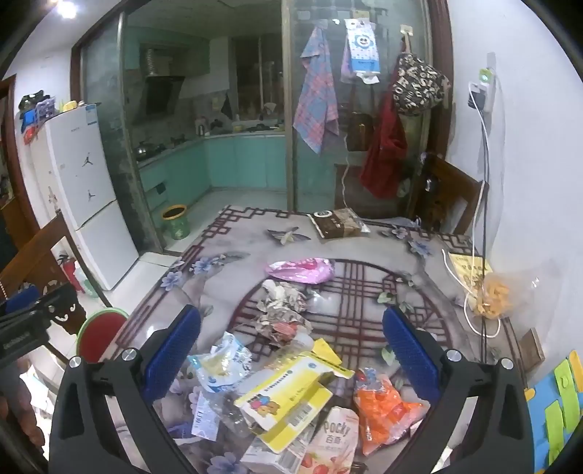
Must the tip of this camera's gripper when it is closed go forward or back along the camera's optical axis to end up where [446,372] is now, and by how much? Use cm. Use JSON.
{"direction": "back", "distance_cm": 7.2}

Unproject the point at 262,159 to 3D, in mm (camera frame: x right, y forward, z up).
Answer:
(-361, 2541, 1034)

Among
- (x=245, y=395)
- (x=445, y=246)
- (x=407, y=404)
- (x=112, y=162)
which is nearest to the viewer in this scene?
(x=245, y=395)

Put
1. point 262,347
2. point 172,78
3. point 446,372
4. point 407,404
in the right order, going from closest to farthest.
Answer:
point 446,372, point 407,404, point 262,347, point 172,78

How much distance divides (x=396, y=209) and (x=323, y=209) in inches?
17.04

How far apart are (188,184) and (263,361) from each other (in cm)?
253.5

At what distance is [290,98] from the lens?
2.980 ft

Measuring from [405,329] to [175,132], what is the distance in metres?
3.330

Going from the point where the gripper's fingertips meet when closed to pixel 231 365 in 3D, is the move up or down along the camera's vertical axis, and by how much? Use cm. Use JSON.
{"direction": "down", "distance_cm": 13.1}

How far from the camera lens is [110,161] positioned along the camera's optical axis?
4.120 ft

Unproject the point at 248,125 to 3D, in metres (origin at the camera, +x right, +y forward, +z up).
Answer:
(-0.598, 2.700, 1.632)

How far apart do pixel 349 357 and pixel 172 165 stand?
2395mm

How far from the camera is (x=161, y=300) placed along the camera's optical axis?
43.6 centimetres

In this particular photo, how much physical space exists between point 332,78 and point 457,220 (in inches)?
30.64

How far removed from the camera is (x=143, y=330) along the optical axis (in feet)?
1.202

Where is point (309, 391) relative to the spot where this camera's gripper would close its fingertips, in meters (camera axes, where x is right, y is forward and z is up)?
(0.019, 0.087, -0.130)

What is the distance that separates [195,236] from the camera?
199.9cm

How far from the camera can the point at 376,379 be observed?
26.7cm

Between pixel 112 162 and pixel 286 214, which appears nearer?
pixel 286 214

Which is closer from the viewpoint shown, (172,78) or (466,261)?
(466,261)

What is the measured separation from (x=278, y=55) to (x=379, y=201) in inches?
103.88

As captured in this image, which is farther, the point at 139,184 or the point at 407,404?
the point at 139,184

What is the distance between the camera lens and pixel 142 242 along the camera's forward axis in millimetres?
1793

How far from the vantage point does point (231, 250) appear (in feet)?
1.914

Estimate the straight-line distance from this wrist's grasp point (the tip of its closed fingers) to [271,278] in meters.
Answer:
0.377

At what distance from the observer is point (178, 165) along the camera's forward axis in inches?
83.37

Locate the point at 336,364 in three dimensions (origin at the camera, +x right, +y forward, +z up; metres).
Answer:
(0.066, 0.295, -0.176)
